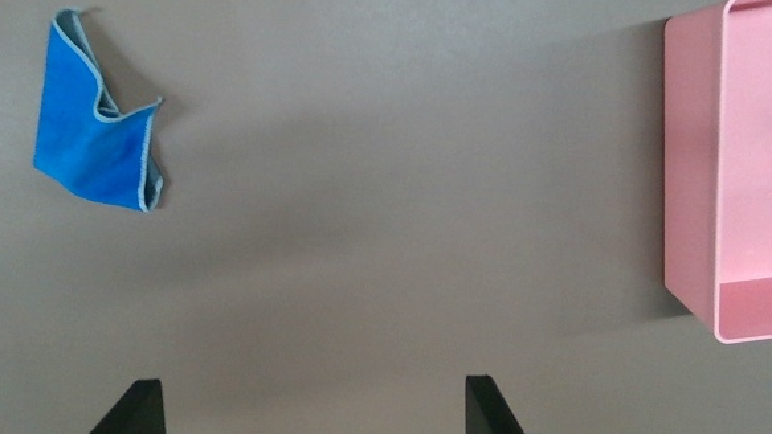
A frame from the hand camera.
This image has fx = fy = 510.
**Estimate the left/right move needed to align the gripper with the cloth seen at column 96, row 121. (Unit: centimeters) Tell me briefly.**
Roughly 24.3 cm left for the cloth seen at column 96, row 121.

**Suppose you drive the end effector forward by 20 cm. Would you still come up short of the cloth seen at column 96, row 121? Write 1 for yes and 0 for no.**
1

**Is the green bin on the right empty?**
The bin on the right is pink, not green, and the part in view looks empty.

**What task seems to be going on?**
Probably putting a cloth into a bin.

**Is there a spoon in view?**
No, there isn't.

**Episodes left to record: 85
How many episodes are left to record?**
85 episodes

